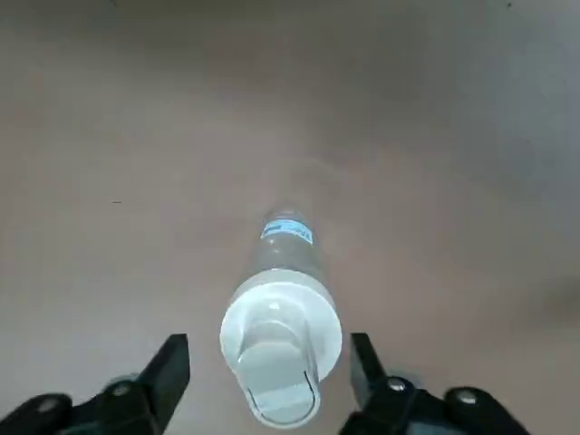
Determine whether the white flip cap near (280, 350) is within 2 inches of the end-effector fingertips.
yes
